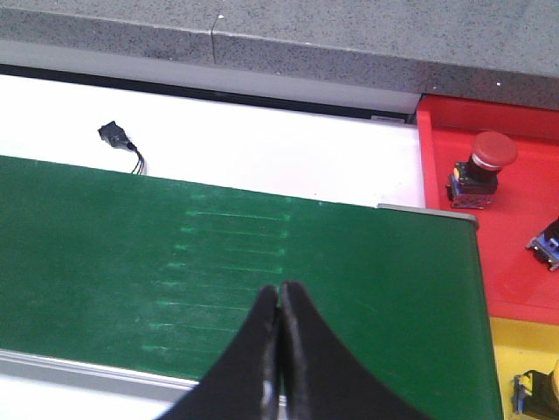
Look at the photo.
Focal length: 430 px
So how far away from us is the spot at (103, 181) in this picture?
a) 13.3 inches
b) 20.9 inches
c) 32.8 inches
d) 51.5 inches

a)

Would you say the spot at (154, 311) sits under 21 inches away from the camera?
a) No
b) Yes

b)

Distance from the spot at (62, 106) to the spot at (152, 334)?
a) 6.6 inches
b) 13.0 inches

b)

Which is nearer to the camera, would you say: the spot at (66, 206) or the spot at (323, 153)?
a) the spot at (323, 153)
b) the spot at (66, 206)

b)

